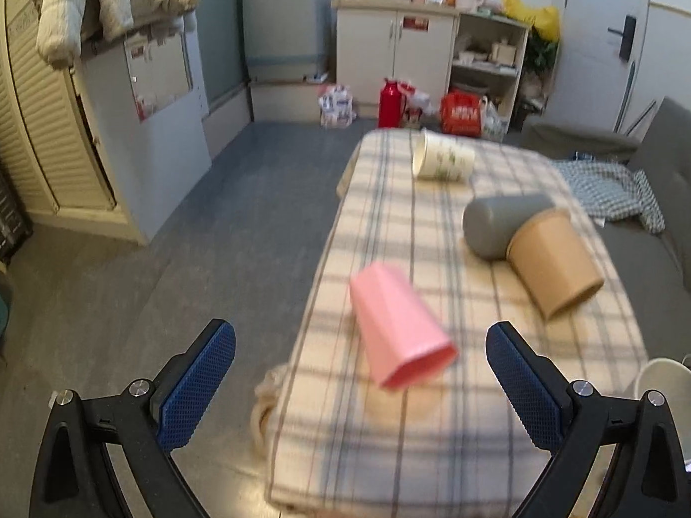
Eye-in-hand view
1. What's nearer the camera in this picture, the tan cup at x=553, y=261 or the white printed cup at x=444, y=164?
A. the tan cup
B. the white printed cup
A
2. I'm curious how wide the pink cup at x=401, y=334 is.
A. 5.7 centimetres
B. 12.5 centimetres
A
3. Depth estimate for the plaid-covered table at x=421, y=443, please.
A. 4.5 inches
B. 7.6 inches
B
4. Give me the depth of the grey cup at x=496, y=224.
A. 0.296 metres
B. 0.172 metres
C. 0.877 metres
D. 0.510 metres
A
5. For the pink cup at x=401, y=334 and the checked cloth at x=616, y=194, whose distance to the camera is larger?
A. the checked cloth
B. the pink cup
A
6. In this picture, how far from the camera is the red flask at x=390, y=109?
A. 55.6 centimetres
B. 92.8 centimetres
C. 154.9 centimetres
C
